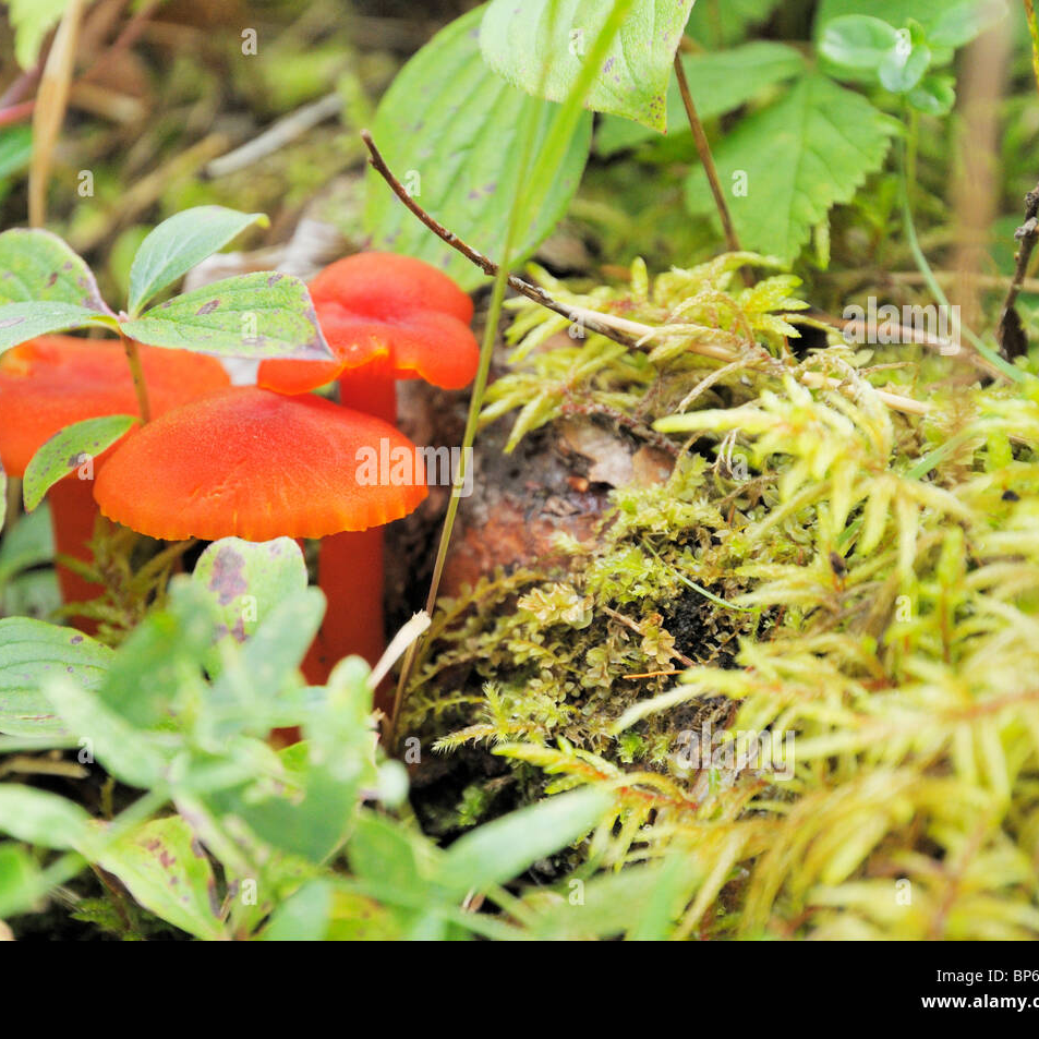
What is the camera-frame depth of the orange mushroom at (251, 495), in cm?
32.0
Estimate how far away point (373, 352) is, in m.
0.338
